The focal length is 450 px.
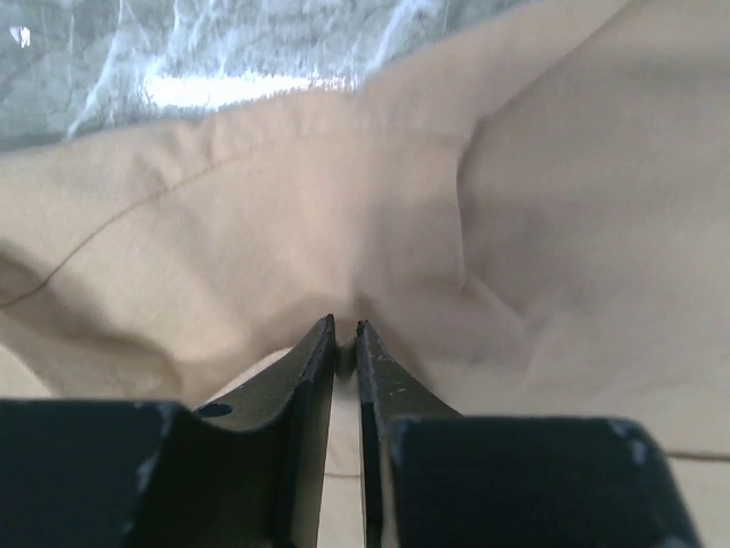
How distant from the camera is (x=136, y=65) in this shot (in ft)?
0.536

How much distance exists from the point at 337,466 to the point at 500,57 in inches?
7.51

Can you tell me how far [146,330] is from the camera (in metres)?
0.182

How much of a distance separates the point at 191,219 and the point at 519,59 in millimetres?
132

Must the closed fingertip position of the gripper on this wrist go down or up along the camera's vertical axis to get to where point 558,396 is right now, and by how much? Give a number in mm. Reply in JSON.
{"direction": "down", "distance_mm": 37}

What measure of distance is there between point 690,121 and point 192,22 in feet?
0.600

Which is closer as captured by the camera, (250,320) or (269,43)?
(269,43)

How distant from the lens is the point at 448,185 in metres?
0.163

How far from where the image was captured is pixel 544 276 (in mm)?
182

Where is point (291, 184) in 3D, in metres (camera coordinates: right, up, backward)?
(-0.027, 0.035, -0.169)

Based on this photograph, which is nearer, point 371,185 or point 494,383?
point 371,185

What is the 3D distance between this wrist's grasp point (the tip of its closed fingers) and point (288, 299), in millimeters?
41

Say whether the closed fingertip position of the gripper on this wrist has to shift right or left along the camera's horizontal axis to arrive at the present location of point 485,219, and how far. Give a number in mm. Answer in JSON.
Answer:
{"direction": "right", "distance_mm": 54}

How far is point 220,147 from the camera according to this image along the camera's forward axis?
0.164m

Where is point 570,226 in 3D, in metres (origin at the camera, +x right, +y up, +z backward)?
(0.082, 0.020, -0.175)

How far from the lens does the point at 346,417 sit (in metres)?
0.203

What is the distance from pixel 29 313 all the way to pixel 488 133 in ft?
0.623

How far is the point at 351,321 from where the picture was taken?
0.589ft

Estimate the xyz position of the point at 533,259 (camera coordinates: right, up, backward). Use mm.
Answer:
(69, 7, -180)

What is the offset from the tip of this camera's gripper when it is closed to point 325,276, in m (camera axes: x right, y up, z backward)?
(-0.009, 0.018, -0.027)

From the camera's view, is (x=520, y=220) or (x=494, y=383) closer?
(x=520, y=220)

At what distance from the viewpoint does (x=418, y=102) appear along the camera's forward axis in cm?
15.8

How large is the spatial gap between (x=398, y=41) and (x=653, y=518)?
161 mm

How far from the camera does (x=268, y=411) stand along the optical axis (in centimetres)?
7.5
